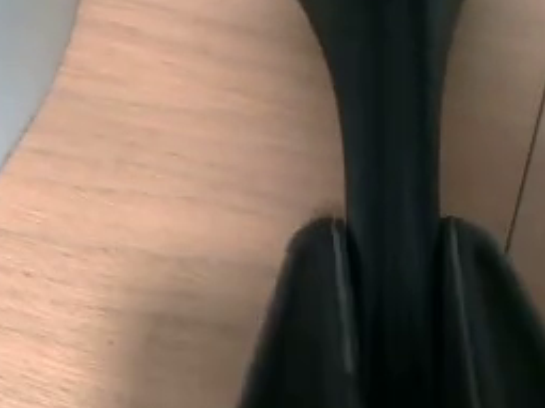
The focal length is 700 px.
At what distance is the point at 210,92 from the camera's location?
0.172m

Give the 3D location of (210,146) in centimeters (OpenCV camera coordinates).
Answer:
(-1.4, -1.3, 16.7)

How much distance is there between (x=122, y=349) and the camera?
0.151m

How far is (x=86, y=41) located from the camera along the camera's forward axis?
0.181 meters

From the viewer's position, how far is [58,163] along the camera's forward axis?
0.170 m

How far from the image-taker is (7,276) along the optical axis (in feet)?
0.528

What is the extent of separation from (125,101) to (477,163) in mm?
84

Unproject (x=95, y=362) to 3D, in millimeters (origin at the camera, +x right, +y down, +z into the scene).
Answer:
(-37, 34, 151)

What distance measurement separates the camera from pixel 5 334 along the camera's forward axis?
156mm

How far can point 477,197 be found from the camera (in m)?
0.155

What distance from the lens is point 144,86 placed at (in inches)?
6.87

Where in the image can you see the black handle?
(379,67)

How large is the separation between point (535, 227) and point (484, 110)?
0.031 m

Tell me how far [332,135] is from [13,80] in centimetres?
7.3

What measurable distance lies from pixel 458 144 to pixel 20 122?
0.334 ft
